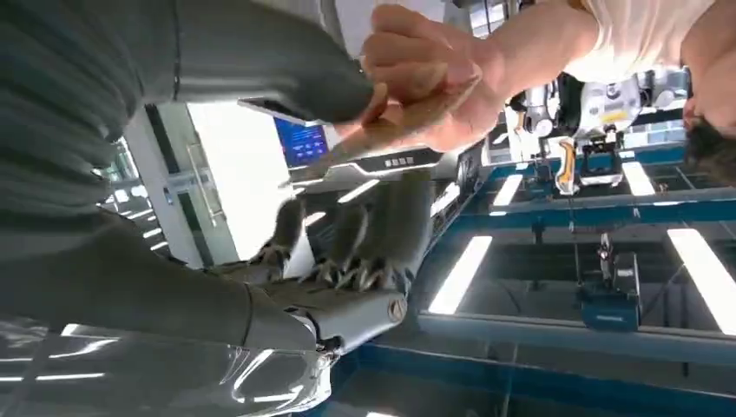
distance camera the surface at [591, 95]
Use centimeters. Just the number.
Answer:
183.9
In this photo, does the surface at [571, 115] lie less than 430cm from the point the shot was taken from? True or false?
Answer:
true
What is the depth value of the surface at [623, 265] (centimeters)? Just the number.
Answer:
206.9
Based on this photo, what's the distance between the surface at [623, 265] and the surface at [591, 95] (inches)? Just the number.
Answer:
37.7
